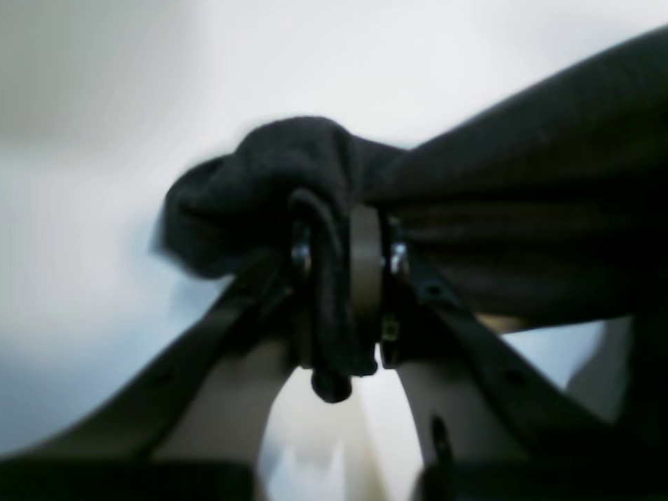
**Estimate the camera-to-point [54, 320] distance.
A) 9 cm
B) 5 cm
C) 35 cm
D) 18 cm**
D

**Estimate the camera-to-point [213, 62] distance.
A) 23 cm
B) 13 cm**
A

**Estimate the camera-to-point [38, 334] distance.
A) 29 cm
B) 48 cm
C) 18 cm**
C

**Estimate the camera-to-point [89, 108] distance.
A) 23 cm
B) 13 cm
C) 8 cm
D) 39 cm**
A

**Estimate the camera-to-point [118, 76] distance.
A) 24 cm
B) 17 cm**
A

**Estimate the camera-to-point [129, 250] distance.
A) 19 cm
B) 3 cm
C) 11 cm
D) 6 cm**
A

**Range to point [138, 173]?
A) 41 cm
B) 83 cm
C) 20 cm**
C

